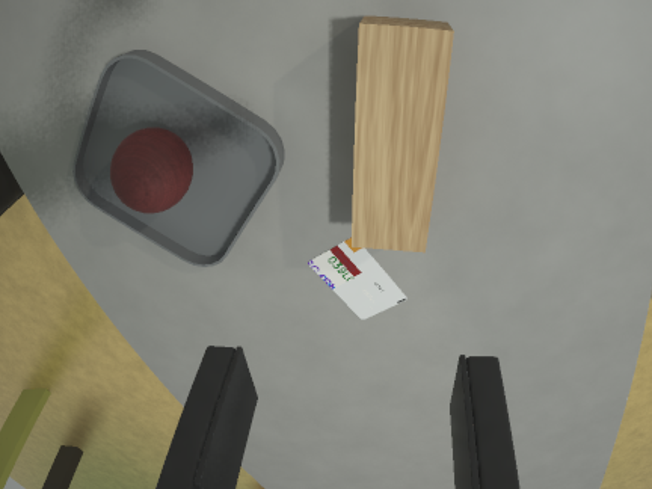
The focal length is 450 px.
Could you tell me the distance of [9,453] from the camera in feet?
5.414

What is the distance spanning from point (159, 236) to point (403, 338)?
26.4 centimetres

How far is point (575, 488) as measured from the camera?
632 millimetres

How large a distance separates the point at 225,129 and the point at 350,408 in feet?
1.216

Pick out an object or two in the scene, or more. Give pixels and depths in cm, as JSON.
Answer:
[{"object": "card", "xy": [356, 279], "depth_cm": 41.5}, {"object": "ball", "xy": [151, 169], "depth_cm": 30.3}, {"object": "tray", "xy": [212, 138], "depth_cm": 34.9}, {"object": "block", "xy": [397, 129], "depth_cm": 28.1}]

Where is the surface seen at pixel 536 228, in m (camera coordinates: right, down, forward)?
(0.178, -0.015, 0.355)

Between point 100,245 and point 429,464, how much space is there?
1.760 ft

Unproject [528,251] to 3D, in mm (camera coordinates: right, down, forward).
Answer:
(177, 5, 369)

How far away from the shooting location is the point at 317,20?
0.287m

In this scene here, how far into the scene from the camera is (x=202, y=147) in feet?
1.162

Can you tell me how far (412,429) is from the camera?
1.815 ft

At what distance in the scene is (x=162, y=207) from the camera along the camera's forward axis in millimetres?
327

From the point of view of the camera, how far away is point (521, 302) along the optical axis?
404mm

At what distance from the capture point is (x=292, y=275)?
424mm
